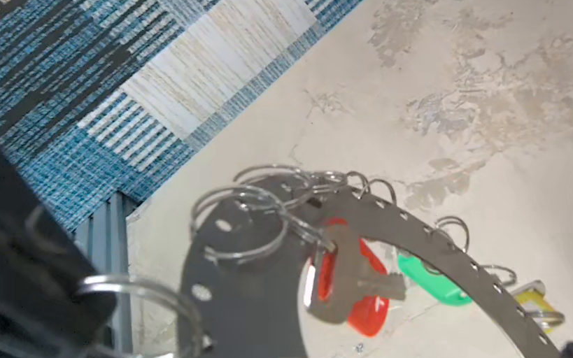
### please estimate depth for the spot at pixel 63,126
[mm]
Around 678 mm.

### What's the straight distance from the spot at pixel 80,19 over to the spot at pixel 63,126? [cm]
Around 13.5 cm.

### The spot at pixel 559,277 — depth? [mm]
Around 276 mm.

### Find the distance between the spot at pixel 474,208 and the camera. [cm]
Around 34.0 cm.

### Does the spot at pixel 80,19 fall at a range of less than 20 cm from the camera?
No.

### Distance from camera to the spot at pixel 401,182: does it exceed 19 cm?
Yes.

